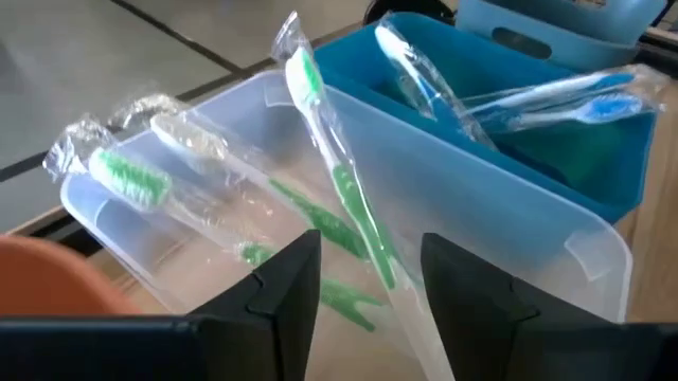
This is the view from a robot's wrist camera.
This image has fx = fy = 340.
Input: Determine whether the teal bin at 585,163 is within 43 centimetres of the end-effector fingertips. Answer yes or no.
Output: yes
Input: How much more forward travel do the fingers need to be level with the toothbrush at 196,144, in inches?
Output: 1.6 inches
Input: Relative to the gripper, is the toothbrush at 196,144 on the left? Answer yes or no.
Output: yes
